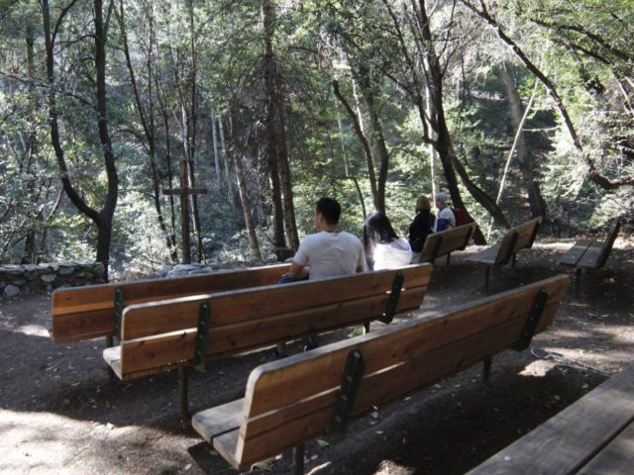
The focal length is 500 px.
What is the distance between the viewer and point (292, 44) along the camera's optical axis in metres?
9.99

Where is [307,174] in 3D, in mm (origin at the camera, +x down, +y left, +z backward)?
(-1847, 276, -14656)

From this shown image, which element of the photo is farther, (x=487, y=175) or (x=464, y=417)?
(x=487, y=175)

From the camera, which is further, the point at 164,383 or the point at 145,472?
the point at 164,383

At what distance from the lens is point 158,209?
55.1 feet

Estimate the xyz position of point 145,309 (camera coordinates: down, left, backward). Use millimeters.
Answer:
(401, 959, -2785)

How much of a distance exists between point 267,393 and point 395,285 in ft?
7.71

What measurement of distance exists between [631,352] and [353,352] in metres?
3.30

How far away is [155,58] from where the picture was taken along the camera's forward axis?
16688 mm

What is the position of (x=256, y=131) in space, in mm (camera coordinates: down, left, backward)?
(-2427, 1388, -11375)

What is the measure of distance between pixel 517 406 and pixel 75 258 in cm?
1532

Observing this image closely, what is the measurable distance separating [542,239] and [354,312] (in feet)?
26.1

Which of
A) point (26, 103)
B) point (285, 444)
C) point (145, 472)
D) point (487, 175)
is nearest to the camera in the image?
point (285, 444)

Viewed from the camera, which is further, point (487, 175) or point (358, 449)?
point (487, 175)

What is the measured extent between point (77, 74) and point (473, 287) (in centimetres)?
1023

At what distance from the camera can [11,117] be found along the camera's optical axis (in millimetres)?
10055

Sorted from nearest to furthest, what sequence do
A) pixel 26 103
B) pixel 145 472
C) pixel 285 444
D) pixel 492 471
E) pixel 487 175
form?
pixel 492 471 < pixel 285 444 < pixel 145 472 < pixel 26 103 < pixel 487 175

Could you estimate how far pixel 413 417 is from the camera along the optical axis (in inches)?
121

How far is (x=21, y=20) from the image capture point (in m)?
11.7

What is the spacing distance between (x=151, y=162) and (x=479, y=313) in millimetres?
15672

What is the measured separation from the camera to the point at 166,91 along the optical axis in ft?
58.9

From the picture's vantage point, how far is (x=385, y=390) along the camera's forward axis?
2.45 metres

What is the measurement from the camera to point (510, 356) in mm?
4102
